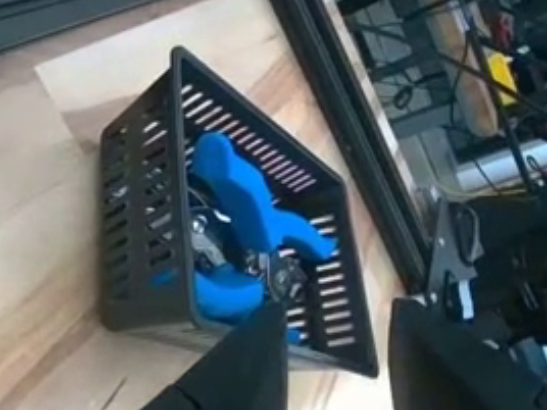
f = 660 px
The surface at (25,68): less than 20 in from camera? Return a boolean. True
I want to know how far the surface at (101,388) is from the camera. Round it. 9 in.
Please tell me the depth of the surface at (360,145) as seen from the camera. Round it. 22 in.
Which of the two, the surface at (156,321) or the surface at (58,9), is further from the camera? The surface at (58,9).
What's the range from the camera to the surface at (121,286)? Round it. 10 in.
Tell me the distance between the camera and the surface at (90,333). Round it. 10 in.
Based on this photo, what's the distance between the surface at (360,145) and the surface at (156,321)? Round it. 14 in.
